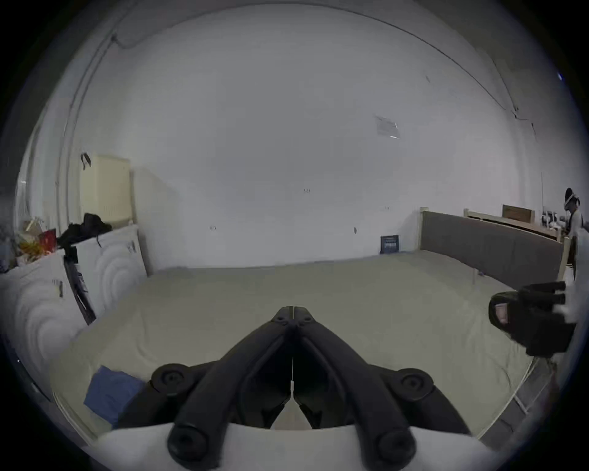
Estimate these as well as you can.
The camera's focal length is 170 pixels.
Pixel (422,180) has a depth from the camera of 115.6 centimeters.
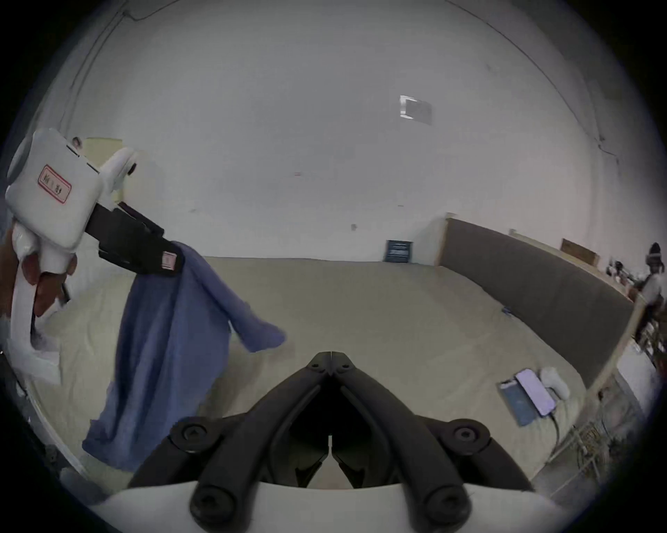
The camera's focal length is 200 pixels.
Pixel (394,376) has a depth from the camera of 39.1 centimeters.
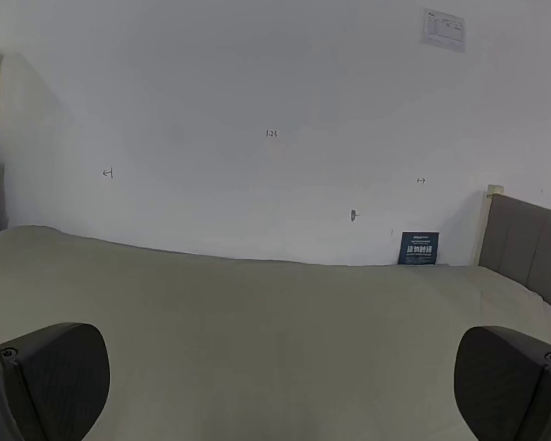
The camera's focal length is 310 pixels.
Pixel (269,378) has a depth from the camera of 56.1 centimeters.
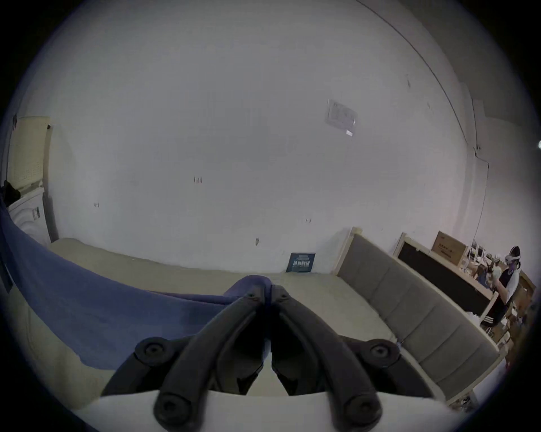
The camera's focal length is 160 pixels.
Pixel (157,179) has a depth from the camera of 61.6 centimeters.
